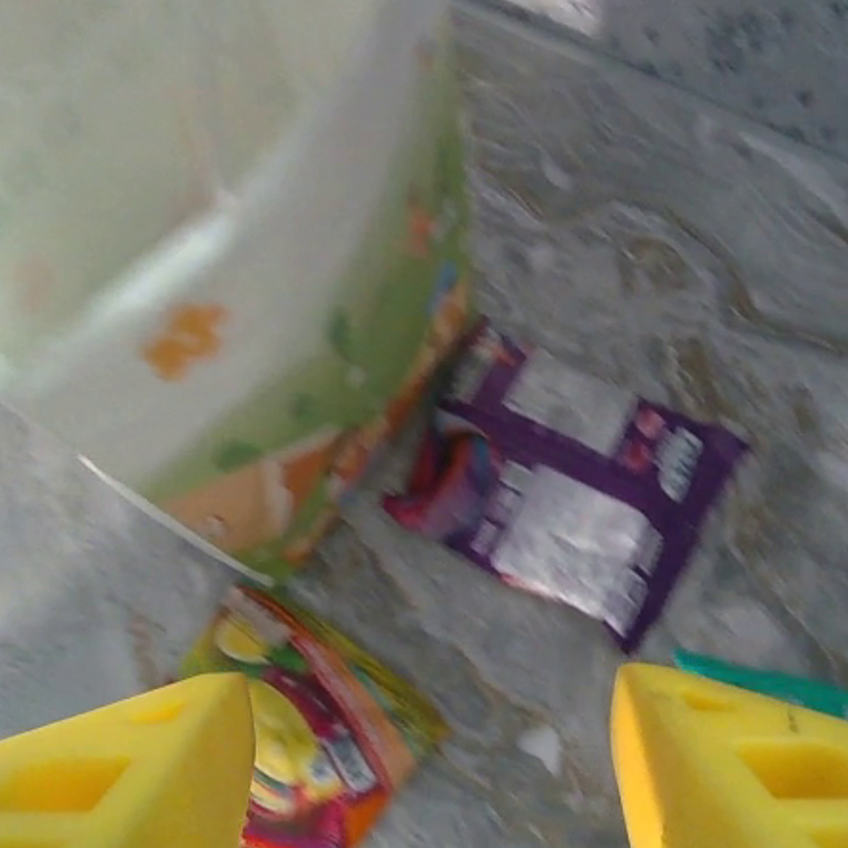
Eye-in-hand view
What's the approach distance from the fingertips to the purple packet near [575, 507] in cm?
25.6 cm.

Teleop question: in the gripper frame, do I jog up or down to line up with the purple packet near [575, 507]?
Down.

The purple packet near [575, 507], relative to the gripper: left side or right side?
Right.

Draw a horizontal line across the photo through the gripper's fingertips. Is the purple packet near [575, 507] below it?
No.

